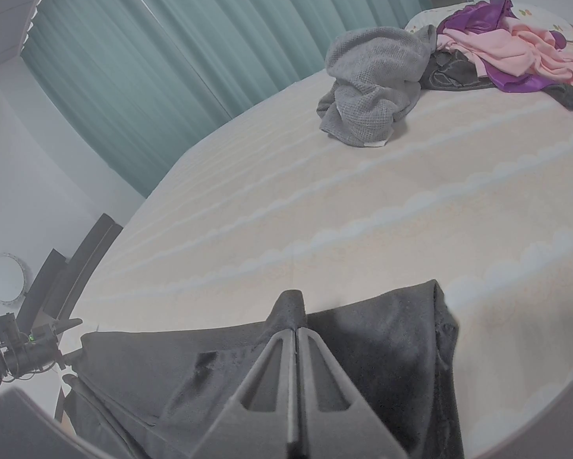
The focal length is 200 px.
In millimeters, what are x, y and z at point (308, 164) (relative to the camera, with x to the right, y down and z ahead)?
(30, -87, 265)

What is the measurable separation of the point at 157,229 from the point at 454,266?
554mm

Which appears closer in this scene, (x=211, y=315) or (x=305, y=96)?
(x=211, y=315)

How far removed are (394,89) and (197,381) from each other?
0.365 m

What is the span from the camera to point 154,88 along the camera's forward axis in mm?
1248

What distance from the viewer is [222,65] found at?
1.119 m

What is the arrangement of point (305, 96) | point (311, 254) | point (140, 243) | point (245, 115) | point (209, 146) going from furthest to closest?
1. point (245, 115)
2. point (209, 146)
3. point (305, 96)
4. point (140, 243)
5. point (311, 254)

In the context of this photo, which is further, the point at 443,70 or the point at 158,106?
the point at 158,106

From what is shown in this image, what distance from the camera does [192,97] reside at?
1.309 meters

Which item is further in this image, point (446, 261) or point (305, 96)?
point (305, 96)

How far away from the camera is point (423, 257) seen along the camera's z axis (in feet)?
0.381

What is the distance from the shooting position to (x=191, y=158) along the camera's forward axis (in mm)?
922

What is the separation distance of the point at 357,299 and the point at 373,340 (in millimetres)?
34

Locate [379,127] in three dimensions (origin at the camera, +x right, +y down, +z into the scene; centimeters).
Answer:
(10.1, -11.0, 19.5)

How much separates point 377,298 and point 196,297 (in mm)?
187

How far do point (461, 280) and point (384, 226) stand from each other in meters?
0.067

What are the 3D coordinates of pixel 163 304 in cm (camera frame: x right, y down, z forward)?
(-16.5, 10.0, 23.9)

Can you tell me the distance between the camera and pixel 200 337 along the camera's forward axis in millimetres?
164

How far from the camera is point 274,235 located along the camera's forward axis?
0.208 metres

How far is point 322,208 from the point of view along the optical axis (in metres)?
0.196

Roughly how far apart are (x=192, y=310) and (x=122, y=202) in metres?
2.578

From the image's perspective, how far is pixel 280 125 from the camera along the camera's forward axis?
467 mm

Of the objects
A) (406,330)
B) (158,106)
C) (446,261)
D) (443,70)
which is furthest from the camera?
(158,106)
